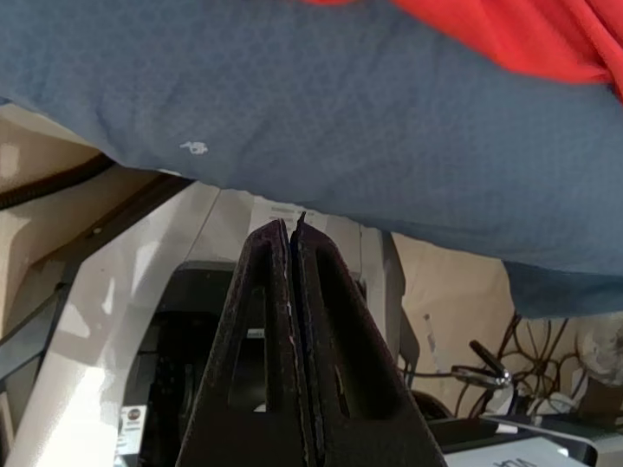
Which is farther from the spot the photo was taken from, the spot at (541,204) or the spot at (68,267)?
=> the spot at (68,267)
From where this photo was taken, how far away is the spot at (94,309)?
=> 20.3 inches
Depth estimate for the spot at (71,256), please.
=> 20.4 inches
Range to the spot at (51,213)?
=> 27.4 inches
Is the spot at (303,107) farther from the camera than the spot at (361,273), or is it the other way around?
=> the spot at (361,273)
